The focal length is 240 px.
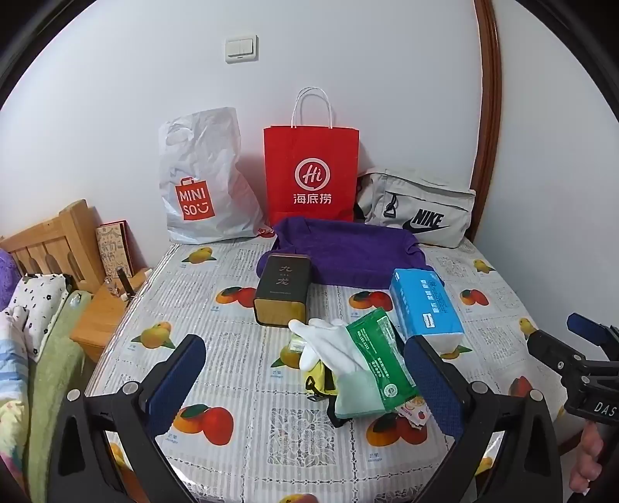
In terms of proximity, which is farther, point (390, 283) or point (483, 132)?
point (483, 132)

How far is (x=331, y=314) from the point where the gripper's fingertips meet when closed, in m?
0.277

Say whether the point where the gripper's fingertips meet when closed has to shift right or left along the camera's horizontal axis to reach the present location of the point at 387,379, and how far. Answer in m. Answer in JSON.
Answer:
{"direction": "right", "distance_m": 0.098}

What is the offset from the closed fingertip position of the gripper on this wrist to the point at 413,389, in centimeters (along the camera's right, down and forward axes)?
(12.5, 10.5, 10.0)

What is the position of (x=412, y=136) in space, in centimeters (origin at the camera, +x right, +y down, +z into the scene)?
(33.1, -41.4, 60.4)

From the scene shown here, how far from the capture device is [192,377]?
0.292 ft

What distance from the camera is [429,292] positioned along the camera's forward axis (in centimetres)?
35.8

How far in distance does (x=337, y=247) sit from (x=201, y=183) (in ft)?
1.139

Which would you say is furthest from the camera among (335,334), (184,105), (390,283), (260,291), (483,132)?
(483,132)

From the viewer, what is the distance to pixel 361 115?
0.568 meters

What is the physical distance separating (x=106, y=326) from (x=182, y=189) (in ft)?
1.649

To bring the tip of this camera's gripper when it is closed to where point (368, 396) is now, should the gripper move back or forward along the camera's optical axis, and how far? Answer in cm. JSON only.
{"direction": "forward", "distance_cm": 11.7}

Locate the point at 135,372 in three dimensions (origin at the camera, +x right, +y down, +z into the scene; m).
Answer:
(-0.265, 0.160, 0.274)

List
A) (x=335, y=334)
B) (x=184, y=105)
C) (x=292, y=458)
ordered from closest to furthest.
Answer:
(x=292, y=458)
(x=335, y=334)
(x=184, y=105)

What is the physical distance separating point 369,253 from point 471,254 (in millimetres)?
343

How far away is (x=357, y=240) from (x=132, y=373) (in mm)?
566

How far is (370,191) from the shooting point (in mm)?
601

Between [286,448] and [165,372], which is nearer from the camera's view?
[165,372]

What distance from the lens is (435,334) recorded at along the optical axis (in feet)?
0.966

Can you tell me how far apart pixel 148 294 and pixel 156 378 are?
44.8 centimetres

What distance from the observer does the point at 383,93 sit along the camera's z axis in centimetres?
52.5

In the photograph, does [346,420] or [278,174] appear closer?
[346,420]

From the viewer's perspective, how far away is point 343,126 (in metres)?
0.587

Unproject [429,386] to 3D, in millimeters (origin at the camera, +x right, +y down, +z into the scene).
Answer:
(51, 49, 80)

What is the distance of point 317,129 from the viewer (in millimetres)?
490

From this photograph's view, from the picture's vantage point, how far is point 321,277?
457mm

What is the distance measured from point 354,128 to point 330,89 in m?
0.134
